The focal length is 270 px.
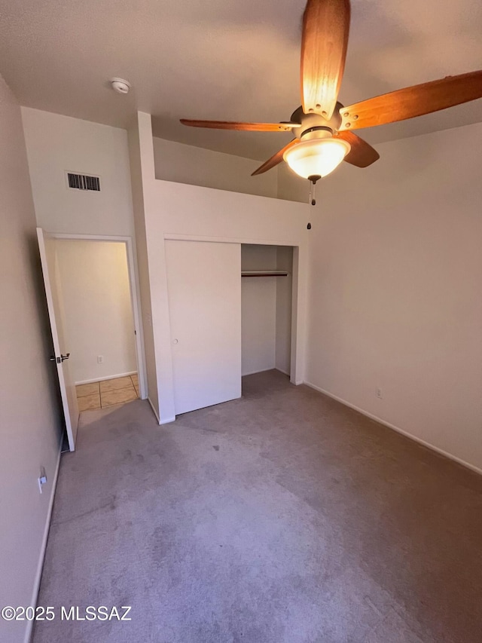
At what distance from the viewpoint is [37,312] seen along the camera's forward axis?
7.89ft

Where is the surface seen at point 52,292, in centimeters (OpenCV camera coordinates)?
(-172, -26, 248)

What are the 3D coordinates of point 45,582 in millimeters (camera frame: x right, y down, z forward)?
(-1095, 1459, 1524)

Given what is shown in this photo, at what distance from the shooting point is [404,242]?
8.83ft

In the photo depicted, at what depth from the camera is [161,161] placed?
10.7 feet

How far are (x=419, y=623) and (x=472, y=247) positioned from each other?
252cm

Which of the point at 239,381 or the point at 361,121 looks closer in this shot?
the point at 361,121

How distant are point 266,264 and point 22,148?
3.14 meters

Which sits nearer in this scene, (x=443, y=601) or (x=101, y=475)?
(x=443, y=601)

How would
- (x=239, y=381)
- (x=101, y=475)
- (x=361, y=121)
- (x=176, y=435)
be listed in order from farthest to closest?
(x=239, y=381) > (x=176, y=435) > (x=101, y=475) > (x=361, y=121)

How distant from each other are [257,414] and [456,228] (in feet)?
8.82

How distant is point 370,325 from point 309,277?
112 cm

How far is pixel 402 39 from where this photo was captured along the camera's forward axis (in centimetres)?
154

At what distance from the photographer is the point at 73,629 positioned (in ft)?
4.36

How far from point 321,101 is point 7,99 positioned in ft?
7.82

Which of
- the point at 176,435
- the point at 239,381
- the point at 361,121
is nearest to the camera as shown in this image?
the point at 361,121

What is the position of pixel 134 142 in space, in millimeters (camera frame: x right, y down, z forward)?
(-1077, -1811, 2750)

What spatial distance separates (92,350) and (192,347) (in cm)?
202

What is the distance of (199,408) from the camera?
339 cm

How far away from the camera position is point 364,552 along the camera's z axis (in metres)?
1.68

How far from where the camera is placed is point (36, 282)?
2.53m

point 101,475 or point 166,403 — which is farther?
point 166,403

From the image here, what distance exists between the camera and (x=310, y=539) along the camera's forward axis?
177cm
